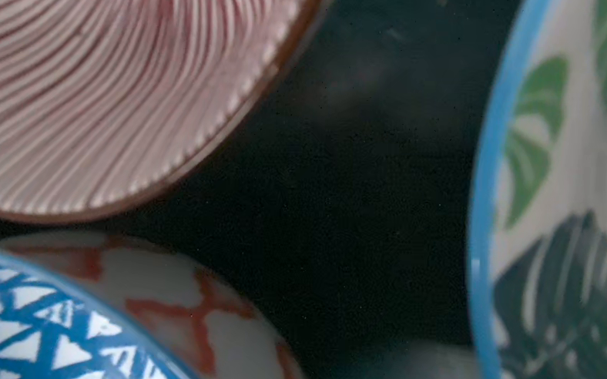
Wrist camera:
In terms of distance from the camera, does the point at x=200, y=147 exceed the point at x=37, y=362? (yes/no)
No.

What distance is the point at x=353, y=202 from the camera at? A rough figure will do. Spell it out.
One hundred twenty millimetres.

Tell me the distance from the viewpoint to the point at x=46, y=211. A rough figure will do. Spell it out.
Seventy-seven millimetres.

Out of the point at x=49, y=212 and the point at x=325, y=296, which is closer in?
The point at x=49, y=212.

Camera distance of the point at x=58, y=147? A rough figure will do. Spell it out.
Eighty-five millimetres.

